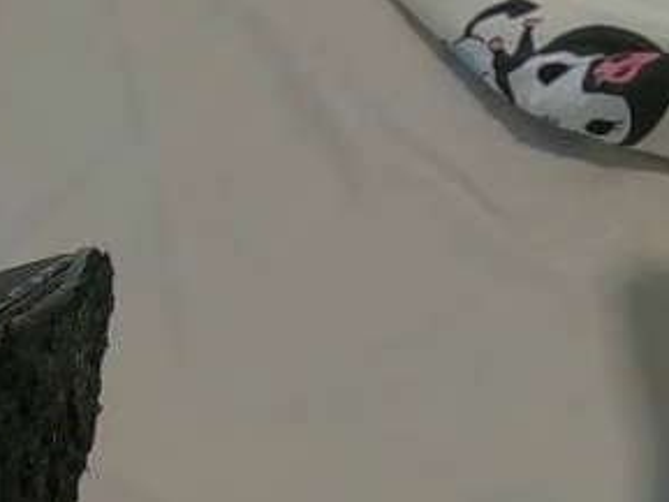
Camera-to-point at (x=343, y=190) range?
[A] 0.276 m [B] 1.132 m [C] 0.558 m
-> [C]
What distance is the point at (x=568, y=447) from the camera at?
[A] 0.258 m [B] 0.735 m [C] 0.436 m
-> [C]
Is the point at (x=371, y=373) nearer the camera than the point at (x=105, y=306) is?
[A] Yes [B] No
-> [B]
